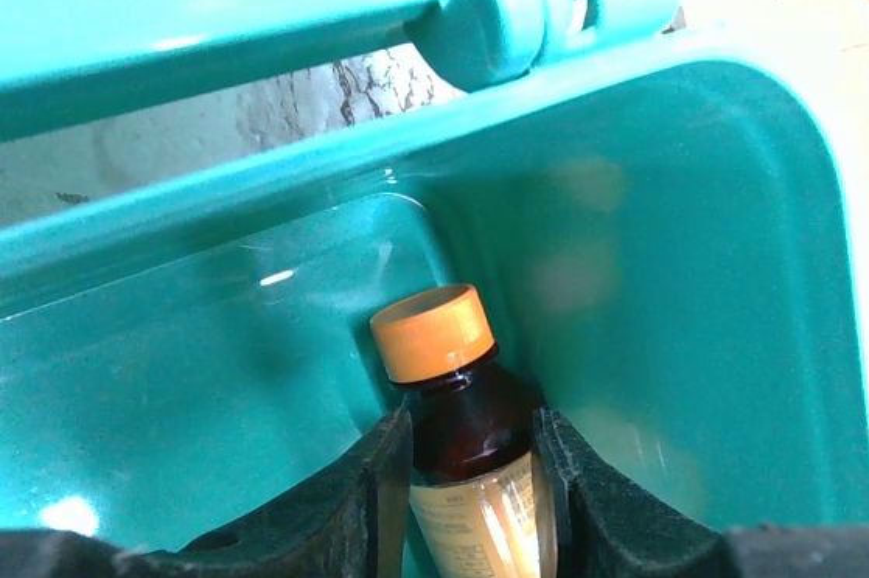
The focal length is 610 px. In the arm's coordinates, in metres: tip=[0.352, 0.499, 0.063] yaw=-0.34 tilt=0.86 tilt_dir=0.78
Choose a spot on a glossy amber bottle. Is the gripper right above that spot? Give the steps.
Glossy amber bottle: pixel (471, 407)
Spot straight below the gripper: (472, 419)
Offset right in the image ≈ -0.001 m
Offset up in the image ≈ 0.004 m
Image right, in the arm's axes = (cos(yaw), sin(yaw)) = (cos(-0.34), sin(-0.34)) = (0.943, -0.333)
Image up, in the arm's axes = (-sin(yaw), cos(yaw)) = (0.333, 0.943)
Move = offset right * image right + offset up * image up = -0.001 * (0.943, -0.333) + 0.004 * (0.333, 0.943) = (0.000, 0.004) m
Target = tip + move = (0.352, 0.499) + (0.000, 0.004) = (0.352, 0.503) m
Distance to move = sqrt(0.000^2 + 0.004^2) = 0.004 m
Lined up (within 0.02 m)? 0.004 < 0.02, so yes
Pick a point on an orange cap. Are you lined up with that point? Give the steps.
Orange cap: pixel (432, 333)
Spot straight below the gripper: (472, 419)
Offset right in the image ≈ -0.010 m
Offset up in the image ≈ 0.022 m
Image right, in the arm's axes = (cos(yaw), sin(yaw)) = (cos(-0.34), sin(-0.34)) = (0.943, -0.333)
Image up, in the arm's axes = (-sin(yaw), cos(yaw)) = (0.333, 0.943)
Move = offset right * image right + offset up * image up = -0.010 * (0.943, -0.333) + 0.022 * (0.333, 0.943) = (-0.002, 0.024) m
Target = tip + move = (0.352, 0.499) + (-0.002, 0.024) = (0.350, 0.523) m
Distance to move = sqrt((-0.002)^2 + 0.024^2) = 0.024 m
Lined up (within 0.02 m)? 0.024 >= 0.02, so no
